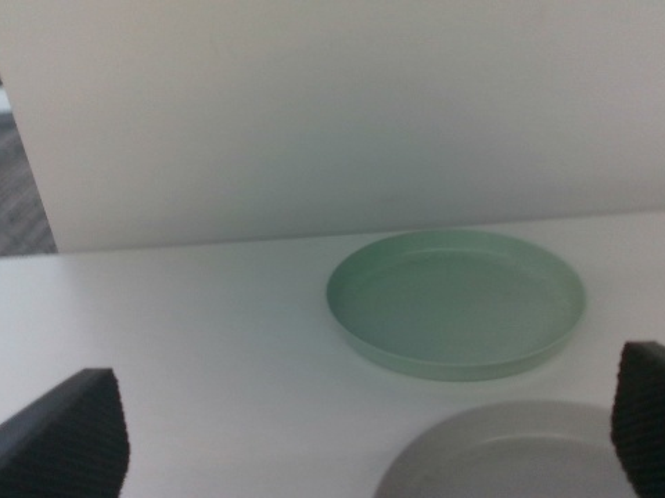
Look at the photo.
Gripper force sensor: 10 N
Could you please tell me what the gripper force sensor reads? The gripper force sensor reads 10 N.
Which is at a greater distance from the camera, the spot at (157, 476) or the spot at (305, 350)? The spot at (305, 350).
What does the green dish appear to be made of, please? Probably matte plastic
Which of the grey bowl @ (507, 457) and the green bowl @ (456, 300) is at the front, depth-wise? The grey bowl.
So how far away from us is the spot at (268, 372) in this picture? Approx. 41.8 cm.
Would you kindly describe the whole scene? A white tabletop with a plain pale upright panel behind it holds a shallow green dish, and a grey dish is partly cut off at the bottom of the view. Dark gripper fingers reach in from the left and right edges. A small patch of a darker grey background shows at the far left.
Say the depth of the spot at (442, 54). Approx. 56.0 cm.
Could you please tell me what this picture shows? Two shallow round dishes, one pale green and one grey, sit on a white surface in front of a plain pale panel, with dark gripper fingers at the edges.
